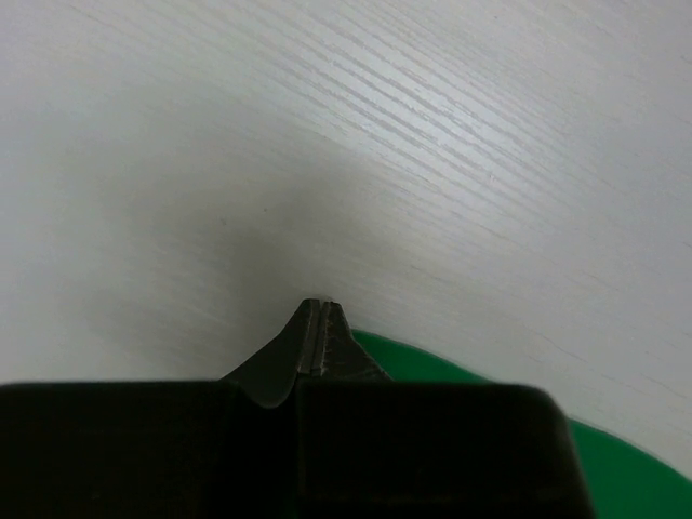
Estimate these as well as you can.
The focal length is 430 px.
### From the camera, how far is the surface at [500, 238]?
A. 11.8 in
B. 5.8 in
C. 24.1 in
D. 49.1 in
B

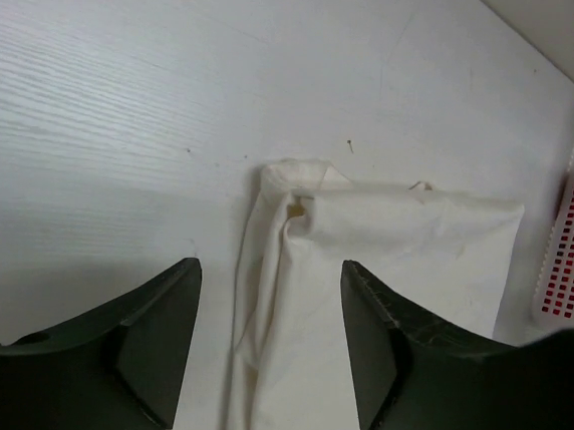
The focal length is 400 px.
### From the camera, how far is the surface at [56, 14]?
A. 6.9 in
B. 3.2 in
A

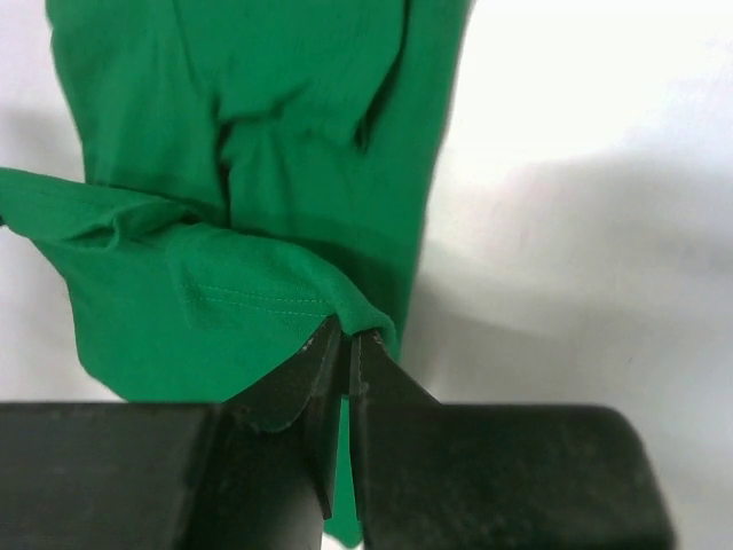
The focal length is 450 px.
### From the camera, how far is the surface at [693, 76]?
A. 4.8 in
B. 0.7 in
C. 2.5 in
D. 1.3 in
A

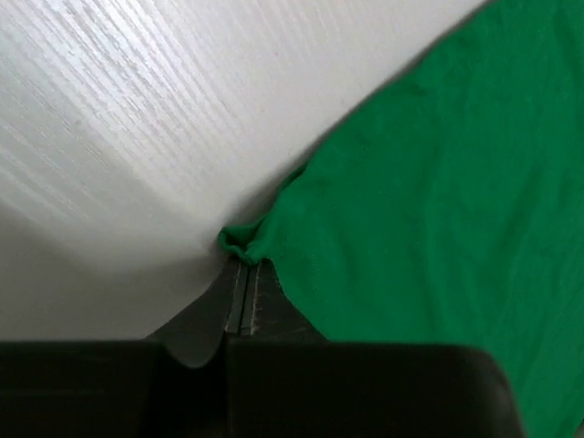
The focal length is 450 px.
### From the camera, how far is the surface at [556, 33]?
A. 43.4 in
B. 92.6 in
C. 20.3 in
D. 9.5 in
D

